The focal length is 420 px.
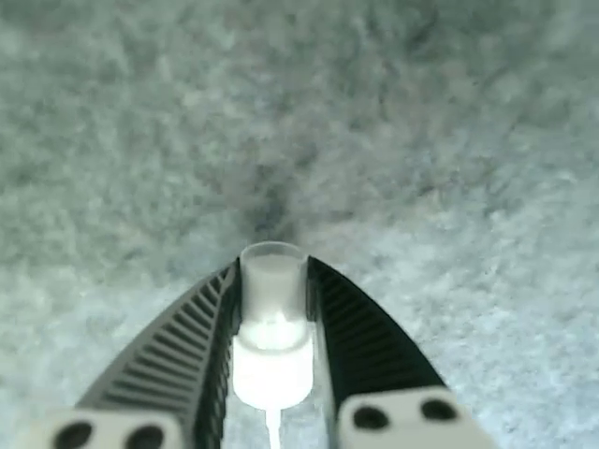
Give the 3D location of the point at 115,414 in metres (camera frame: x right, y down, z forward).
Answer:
(-0.032, 0.033, 0.075)

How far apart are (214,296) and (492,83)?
105 millimetres

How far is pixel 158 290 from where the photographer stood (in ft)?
0.461

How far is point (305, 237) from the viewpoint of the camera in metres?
0.140

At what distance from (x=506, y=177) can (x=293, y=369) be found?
97 mm

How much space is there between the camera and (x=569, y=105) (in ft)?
0.460

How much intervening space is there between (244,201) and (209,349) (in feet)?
0.167

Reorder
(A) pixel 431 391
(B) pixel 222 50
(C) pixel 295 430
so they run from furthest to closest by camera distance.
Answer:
(C) pixel 295 430 → (B) pixel 222 50 → (A) pixel 431 391

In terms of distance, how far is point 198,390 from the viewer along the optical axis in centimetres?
8.4

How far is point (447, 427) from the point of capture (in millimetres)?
72

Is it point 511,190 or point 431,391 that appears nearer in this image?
point 431,391

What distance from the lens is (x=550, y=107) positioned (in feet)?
0.456

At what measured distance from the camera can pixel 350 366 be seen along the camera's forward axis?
9.1 cm

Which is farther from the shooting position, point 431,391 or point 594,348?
point 594,348

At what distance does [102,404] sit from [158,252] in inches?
2.46

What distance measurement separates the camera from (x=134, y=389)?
0.083 m

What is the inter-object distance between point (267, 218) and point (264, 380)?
5.0 cm

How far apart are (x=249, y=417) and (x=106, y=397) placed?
109 mm

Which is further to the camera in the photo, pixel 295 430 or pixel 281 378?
pixel 295 430

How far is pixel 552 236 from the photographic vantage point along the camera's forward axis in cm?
16.3

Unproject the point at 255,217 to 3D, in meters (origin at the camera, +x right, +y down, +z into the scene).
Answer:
(-0.013, -0.003, 0.135)

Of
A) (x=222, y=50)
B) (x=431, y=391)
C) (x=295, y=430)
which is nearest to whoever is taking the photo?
(x=431, y=391)

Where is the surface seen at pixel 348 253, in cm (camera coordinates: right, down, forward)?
(1.8, 0.9, 14.6)
